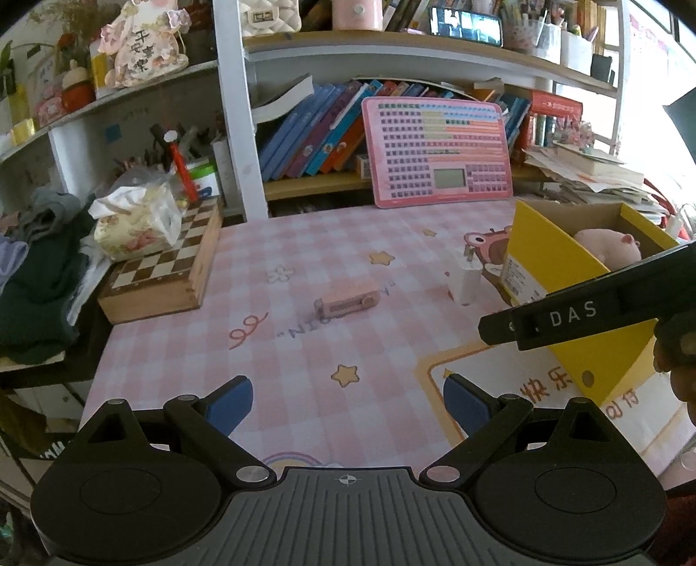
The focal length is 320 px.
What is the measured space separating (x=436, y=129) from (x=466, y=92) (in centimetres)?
20.8

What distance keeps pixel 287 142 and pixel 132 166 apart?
0.353 m

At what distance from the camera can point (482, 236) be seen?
0.491 metres

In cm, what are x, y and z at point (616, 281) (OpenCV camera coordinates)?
(9.3, -0.7, 8.6)

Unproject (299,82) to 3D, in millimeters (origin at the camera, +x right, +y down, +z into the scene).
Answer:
(-87, -384, 473)

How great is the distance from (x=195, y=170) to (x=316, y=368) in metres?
0.476

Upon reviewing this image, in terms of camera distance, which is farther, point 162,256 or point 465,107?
point 465,107

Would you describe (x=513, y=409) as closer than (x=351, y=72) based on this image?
Yes

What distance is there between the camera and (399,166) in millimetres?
559

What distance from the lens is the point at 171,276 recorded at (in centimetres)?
35.5

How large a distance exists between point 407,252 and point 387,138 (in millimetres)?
242

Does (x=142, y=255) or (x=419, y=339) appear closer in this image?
(x=419, y=339)

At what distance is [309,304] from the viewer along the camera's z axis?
379 millimetres

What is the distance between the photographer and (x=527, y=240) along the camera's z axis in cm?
32.0

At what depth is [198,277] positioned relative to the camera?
0.389 meters

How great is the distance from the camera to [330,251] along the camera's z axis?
46.7cm

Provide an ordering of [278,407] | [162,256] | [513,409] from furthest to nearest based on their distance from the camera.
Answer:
[162,256]
[278,407]
[513,409]

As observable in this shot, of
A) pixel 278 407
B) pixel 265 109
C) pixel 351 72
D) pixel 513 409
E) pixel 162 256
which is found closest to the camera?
pixel 513 409

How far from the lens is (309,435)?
25.1 cm

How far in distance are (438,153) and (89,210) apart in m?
0.609

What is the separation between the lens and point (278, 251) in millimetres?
476

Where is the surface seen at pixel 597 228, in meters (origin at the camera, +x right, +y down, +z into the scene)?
(0.362, -0.106, 0.366)

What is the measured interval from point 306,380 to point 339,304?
9.4 centimetres
